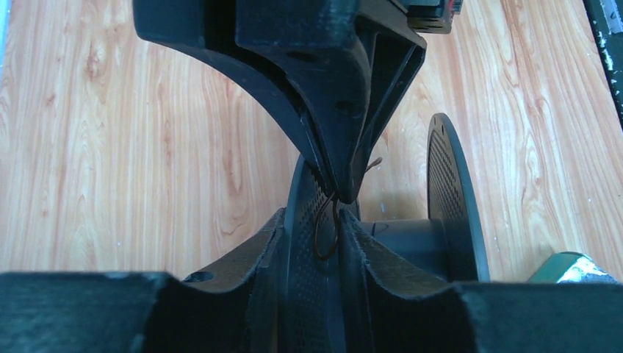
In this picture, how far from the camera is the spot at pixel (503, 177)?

Approx. 0.284 m.

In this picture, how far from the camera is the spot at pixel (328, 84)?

Approx. 0.081 m.

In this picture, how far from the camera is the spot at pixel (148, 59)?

Approx. 0.390 m.

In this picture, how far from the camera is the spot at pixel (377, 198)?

Approx. 0.303 m.

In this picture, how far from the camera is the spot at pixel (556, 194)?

Approx. 0.273 m.

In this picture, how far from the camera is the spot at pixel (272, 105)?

Approx. 0.107 m.

